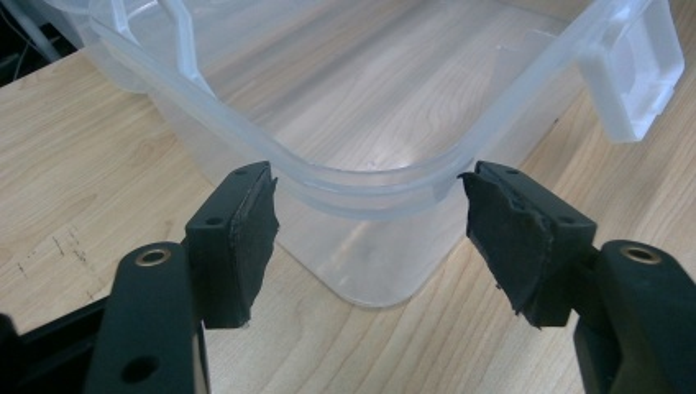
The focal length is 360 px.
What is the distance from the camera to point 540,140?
0.765 ft

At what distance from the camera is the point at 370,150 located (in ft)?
0.78

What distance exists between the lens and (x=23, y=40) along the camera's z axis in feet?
4.21

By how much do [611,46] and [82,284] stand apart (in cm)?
28.2

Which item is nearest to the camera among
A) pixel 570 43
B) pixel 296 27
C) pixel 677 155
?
pixel 570 43

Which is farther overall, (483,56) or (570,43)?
(483,56)

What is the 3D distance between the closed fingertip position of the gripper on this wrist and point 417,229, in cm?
9.1

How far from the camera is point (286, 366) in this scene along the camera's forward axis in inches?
6.39

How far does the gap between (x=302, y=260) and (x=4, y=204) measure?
0.21 meters

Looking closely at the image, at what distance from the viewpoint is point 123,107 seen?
28.7cm

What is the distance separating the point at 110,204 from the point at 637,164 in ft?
1.09

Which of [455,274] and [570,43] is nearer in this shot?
[570,43]

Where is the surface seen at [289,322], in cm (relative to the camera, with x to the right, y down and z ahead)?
(-2.9, 6.1, 17.4)

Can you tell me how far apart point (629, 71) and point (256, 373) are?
222 millimetres

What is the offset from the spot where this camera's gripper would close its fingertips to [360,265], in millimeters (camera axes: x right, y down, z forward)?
(-3, 34, 76)

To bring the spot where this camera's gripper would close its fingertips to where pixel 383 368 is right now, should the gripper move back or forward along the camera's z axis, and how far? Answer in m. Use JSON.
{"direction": "forward", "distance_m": 0.048}

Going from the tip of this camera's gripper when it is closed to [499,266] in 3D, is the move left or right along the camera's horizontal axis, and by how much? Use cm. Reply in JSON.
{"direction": "right", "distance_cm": 3.1}

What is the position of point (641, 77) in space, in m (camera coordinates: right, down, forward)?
(0.143, -0.058, 0.173)

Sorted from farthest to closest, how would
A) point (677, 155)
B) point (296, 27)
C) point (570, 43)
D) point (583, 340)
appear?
point (296, 27) → point (677, 155) → point (570, 43) → point (583, 340)

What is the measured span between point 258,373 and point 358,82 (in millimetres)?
213

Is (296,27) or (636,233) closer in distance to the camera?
(636,233)

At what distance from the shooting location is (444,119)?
25.0 cm

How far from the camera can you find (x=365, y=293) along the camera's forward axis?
0.18 m

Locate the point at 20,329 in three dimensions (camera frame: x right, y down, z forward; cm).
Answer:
(-16.8, 6.8, 18.2)

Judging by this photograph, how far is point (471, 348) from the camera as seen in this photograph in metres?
0.16

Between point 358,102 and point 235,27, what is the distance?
0.15 m

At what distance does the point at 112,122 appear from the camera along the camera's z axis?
0.907 feet
